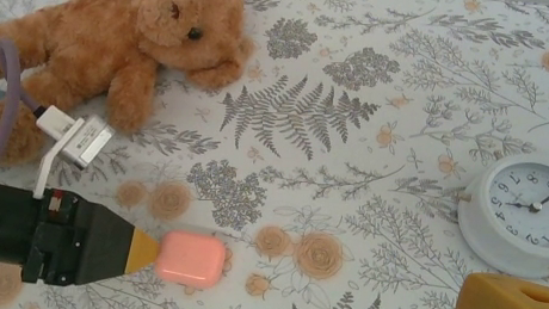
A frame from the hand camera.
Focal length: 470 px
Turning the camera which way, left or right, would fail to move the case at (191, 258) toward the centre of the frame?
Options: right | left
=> right
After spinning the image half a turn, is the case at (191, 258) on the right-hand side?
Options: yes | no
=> yes
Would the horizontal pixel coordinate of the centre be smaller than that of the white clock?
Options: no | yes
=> yes
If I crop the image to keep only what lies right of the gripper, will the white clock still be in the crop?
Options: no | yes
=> yes
